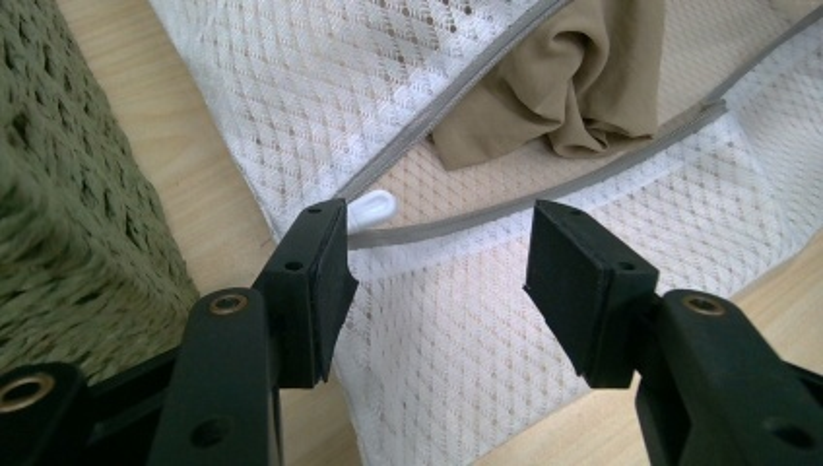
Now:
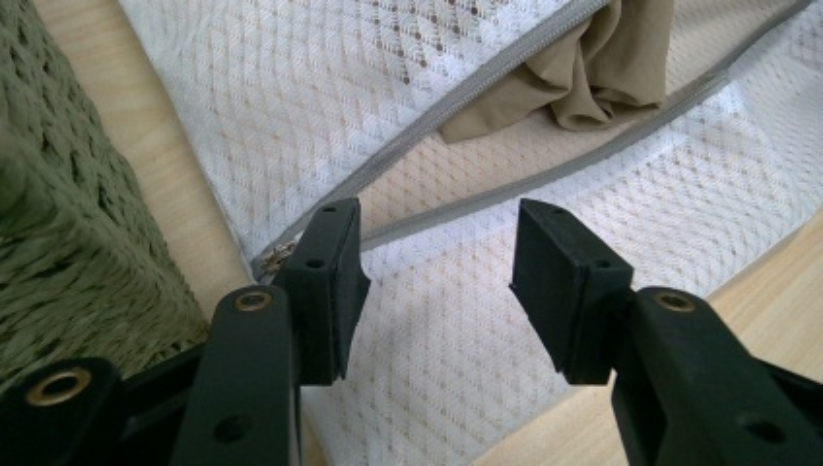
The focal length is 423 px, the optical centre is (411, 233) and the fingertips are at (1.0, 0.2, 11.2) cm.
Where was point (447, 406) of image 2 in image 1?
[463, 412]
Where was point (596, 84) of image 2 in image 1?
[589, 117]
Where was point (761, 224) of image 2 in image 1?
[749, 252]
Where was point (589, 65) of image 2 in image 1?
[581, 99]
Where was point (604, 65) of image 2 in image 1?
[596, 99]
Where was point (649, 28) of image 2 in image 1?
[637, 66]
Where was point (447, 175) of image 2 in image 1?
[445, 202]
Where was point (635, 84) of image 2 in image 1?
[627, 117]
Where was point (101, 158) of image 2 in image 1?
[130, 188]
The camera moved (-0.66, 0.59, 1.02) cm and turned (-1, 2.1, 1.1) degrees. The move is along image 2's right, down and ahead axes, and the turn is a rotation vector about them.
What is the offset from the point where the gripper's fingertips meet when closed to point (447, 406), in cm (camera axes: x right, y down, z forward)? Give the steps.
Match in image 1: (463, 412)
Lens distortion: small
With the camera's turn undone = (463, 412) rotated by (1, -2.1, -1.1) degrees = (450, 402)
Disparity in y = 402 - 406 = -4 px, too small to triangulate
Depth by eye: about 13.1 cm
Right of the camera = (x - centre x) * depth / focal length = (447 - 411) * 13.1 / 423 = 1.1 cm
Down from the camera = (y - centre y) * depth / focal length = (406 - 233) * 13.1 / 423 = 5.4 cm
Offset = (right, down, depth) - fingertips = (1.1, 5.4, 13.1) - (1.0, 0.2, 11.2) = (0.1, 5.2, 1.9) cm
If I closed now, would that point be between the fingertips? no
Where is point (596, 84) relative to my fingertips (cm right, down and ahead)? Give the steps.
Match in image 1: (589, 117)
Lens distortion: small
With the camera's turn undone = (589, 117) rotated by (1, -2.1, -1.1) degrees = (570, 108)
Disparity in x = 570 - 596 = -26 px
Pixels from centre = 570 - 411 = 159 px
Depth = (focal length * move right - pixels from centre * move ahead) / disparity = (423 * (-0.66) - 159 * 1.02) / (-26) = (-279.18 - 162.18) / (-26) = -441.36 / (-26) = 17.0 cm
Right of the camera = (x - centre x) * depth / focal length = (596 - 411) * 17.0 / 423 = 7.4 cm
Down from the camera = (y - centre y) * depth / focal length = (84 - 233) * 17.0 / 423 = -6.0 cm
Offset = (right, down, depth) - fingertips = (7.4, -6.0, 17.0) - (1.0, 0.2, 11.2) = (6.4, -6.2, 5.8) cm
If I closed now, would that point be between the fingertips? no
